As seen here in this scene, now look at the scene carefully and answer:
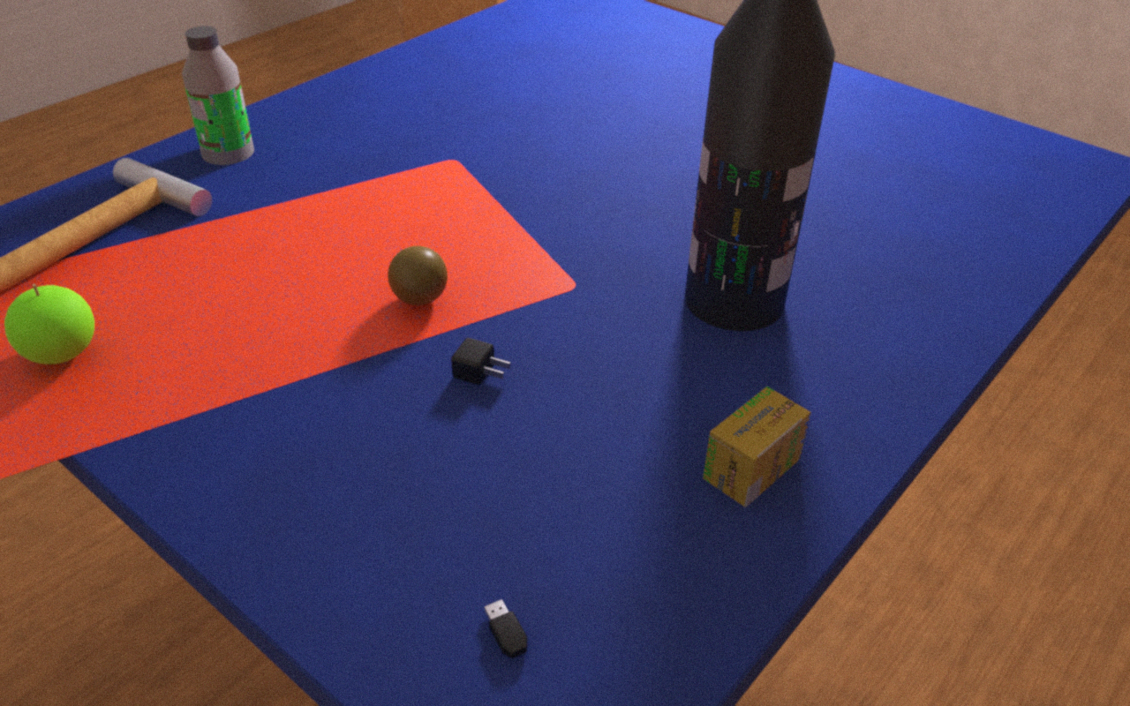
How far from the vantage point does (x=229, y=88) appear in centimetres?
100.3

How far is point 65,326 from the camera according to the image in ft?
2.53

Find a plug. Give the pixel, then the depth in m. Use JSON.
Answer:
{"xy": [506, 630], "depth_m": 0.607}

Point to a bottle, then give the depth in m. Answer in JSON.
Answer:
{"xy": [215, 100], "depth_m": 1.001}

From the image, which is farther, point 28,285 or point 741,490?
point 28,285

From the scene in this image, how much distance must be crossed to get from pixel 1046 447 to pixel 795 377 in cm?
152.7

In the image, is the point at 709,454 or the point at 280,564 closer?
the point at 280,564

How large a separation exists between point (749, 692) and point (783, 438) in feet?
3.56

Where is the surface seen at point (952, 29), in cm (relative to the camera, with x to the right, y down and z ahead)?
(124.4, -103.8, 319.8)

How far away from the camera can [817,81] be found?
2.335ft

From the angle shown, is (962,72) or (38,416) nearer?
(38,416)

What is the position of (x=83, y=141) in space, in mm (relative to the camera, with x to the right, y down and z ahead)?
(-1450, -637, 3003)

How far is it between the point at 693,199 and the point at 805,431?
36.7 centimetres

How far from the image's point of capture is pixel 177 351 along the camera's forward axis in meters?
0.82

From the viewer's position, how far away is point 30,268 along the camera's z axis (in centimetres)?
87.9

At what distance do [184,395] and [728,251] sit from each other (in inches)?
17.44

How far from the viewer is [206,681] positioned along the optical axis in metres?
1.64

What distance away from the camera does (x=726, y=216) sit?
2.569 ft

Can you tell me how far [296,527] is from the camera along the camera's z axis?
2.227 feet
